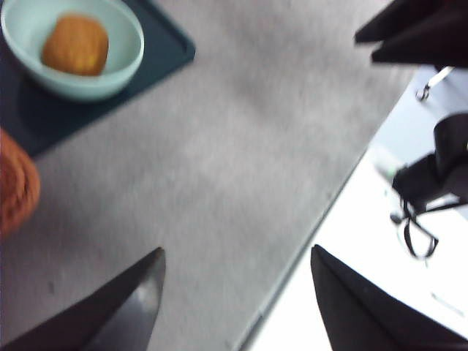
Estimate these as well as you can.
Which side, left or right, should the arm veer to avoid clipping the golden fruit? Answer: Right.
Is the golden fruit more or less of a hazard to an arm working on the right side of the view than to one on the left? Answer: Less.
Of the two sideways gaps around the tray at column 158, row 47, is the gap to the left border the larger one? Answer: No.
